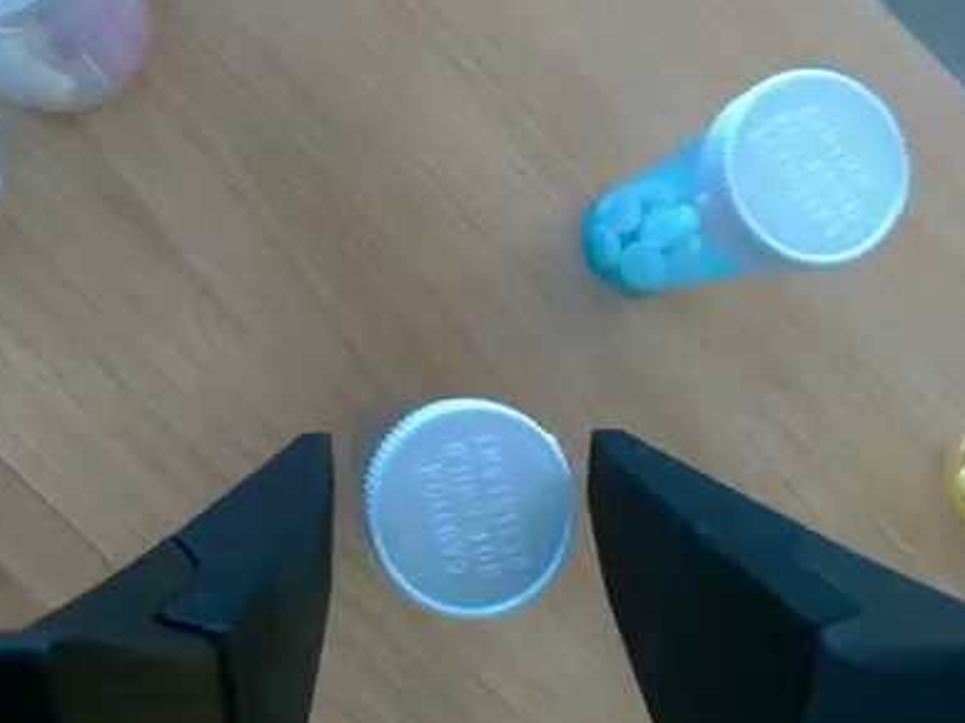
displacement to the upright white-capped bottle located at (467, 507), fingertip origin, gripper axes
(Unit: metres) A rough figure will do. 0.00 m to the left, 0.00 m down, 0.01 m back
